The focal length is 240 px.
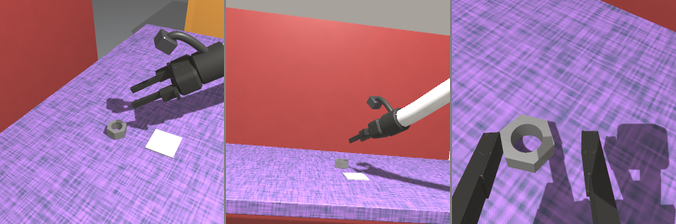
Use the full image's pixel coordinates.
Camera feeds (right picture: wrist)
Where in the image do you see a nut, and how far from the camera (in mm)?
(523, 130), 199 mm

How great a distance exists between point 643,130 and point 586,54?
105 mm

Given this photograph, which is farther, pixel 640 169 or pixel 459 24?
pixel 459 24

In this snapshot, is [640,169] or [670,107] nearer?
[640,169]

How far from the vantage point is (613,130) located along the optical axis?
21.7cm

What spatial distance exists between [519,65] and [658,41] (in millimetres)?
167

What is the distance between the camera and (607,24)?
0.297 metres

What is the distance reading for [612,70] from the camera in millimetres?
257

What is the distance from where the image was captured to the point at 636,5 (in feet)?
1.965

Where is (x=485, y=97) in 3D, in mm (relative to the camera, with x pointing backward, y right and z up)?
(-227, -75, 14)

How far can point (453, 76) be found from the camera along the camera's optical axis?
0.779 ft

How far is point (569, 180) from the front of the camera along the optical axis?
0.190 m

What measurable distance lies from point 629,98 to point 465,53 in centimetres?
17.9

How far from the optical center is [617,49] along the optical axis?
27.5 cm

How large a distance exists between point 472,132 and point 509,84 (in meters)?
0.060

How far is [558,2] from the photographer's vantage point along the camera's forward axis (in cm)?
31.5

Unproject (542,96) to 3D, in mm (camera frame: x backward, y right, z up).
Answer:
(-232, -21, 15)
